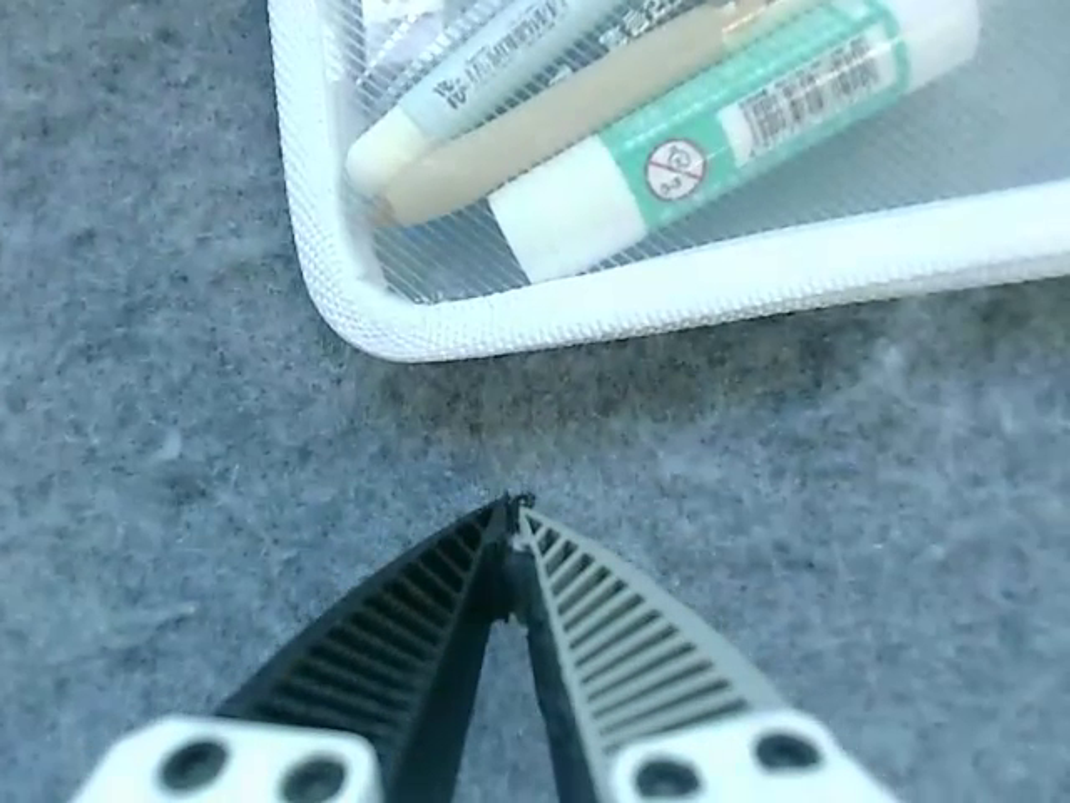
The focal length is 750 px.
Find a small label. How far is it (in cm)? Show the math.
Pixel: (830, 67)
Endpoints: (626, 178), (898, 31)
Apparent size = sqrt((898 - 626)**2 + (178 - 31)**2) = 309 px
Actual size ~ 4.7 cm
Depth = focal length * actual size / apparent size = 750 * 4.7 / 309 = 11.4 cm
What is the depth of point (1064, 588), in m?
0.122
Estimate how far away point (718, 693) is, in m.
0.086
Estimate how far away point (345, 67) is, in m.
0.137
